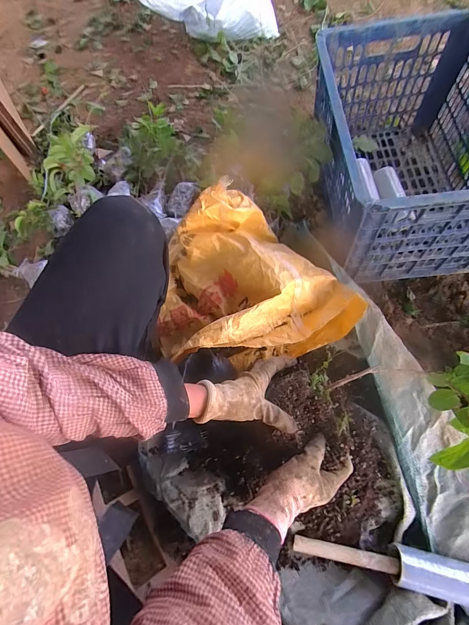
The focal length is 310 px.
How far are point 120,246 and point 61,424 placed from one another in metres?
0.196

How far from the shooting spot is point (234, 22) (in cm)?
117.7

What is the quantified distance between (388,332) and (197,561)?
0.454 metres

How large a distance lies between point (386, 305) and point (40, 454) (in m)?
0.633

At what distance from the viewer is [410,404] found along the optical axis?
0.515 metres

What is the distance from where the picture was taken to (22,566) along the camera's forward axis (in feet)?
0.515

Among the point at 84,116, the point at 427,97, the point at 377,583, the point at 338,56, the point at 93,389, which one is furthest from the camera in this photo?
the point at 84,116

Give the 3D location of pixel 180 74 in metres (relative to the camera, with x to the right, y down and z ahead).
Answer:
(-0.218, -0.962, 1.250)

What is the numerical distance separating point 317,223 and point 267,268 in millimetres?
304

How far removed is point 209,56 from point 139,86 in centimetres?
30.0

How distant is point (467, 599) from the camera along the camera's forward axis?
17.26 inches

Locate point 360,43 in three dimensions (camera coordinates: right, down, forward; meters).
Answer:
(0.273, -0.583, 0.670)

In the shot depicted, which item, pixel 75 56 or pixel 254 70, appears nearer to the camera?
pixel 254 70

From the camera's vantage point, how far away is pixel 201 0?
113.2cm

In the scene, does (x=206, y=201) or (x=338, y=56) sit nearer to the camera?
(x=206, y=201)

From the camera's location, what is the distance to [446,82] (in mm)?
725

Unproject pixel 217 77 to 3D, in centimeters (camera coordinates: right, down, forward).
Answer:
(-6.8, -93.5, 123.4)

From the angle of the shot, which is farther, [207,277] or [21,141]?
[21,141]

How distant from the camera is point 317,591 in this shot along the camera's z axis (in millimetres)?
467

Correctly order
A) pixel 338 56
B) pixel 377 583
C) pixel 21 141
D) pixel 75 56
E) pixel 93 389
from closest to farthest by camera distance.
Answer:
1. pixel 93 389
2. pixel 377 583
3. pixel 338 56
4. pixel 21 141
5. pixel 75 56

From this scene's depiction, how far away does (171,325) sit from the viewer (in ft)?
2.018

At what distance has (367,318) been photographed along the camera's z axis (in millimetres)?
567

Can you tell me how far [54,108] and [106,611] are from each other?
4.778 ft
